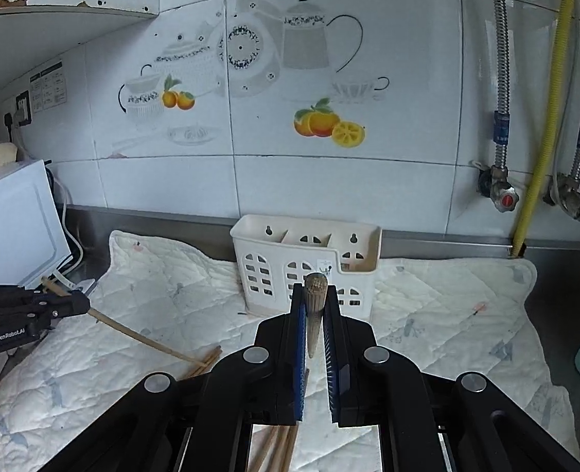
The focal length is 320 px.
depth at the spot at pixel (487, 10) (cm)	27
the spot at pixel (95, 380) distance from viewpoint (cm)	35
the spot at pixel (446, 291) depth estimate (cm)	44
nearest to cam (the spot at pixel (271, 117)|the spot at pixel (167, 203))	spot at pixel (271, 117)
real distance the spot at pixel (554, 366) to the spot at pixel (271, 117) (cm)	55
